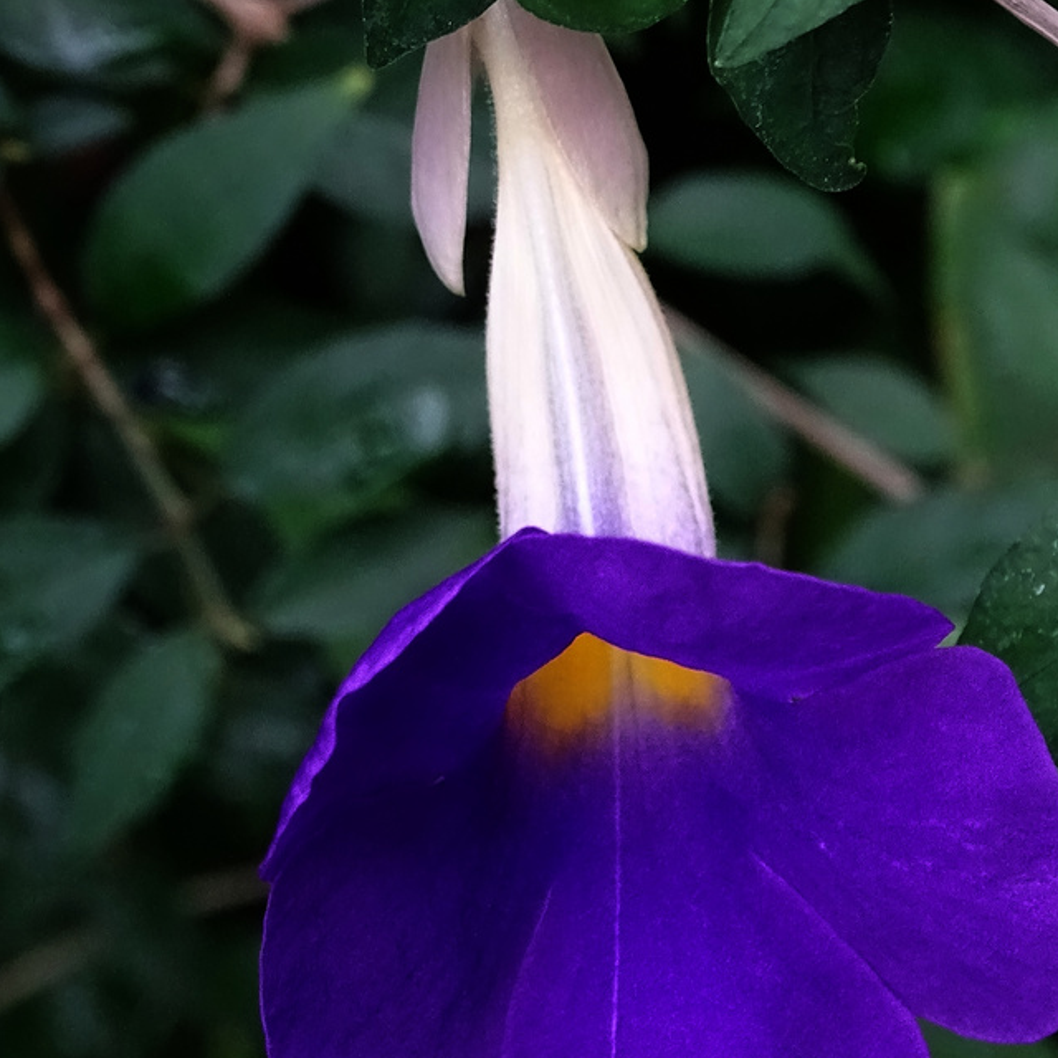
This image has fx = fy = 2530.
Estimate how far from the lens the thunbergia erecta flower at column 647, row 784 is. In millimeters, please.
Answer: 149 mm.
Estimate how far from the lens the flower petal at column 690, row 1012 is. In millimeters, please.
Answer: 141 mm.
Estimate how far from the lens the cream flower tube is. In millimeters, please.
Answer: 138 mm.
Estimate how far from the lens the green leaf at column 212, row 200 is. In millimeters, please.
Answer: 185 mm.
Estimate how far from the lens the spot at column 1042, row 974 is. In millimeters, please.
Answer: 131 mm.
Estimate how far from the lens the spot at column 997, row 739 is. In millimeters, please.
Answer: 126 mm.
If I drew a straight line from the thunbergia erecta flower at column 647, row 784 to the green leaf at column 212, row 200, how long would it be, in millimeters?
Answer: 61 mm.
